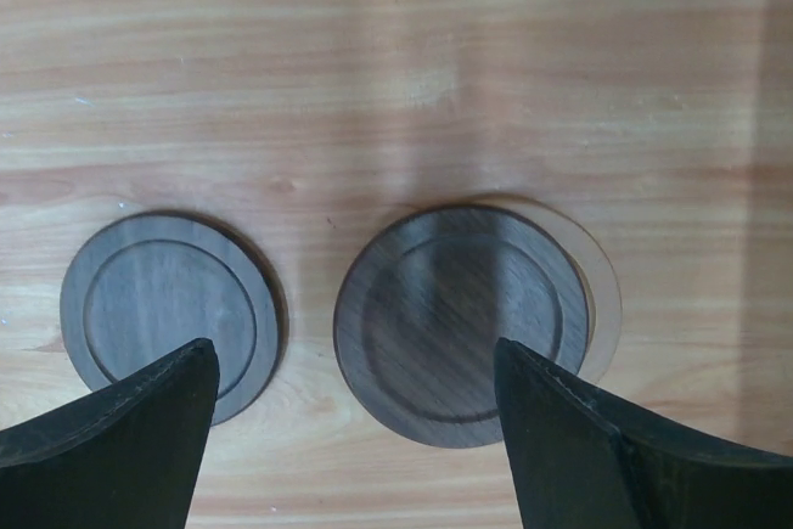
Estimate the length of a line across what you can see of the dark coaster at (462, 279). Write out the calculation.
Actual span ≈ 9.5 cm
Edges: (363, 405), (549, 238)
Span in pixels = √((549 - 363)² + (405 - 238)²) = 250 px
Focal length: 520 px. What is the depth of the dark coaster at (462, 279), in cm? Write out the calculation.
Distance = focal length × actual span / span in pixels = 520 × 9.5 / 250 = 19.8 cm
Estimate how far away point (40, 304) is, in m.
0.213
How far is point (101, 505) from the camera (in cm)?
8.5
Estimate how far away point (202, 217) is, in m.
0.202
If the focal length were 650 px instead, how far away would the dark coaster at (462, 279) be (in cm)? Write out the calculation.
Distance = focal length × actual span / span in pixels = 650 × 9.5 / 250 = 24.7 cm
